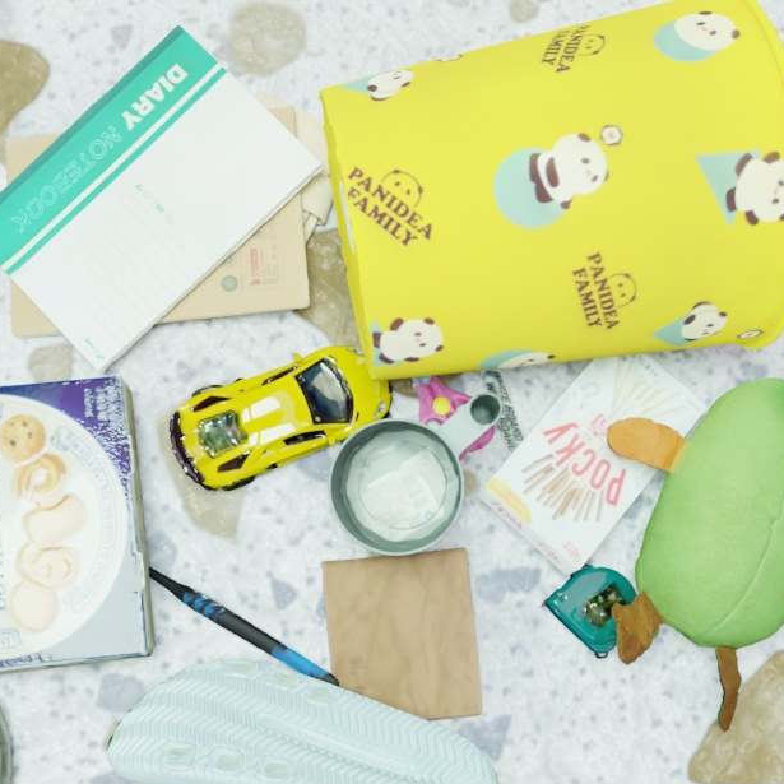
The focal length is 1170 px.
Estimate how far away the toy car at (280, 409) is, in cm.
79.7
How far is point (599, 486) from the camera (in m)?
0.792
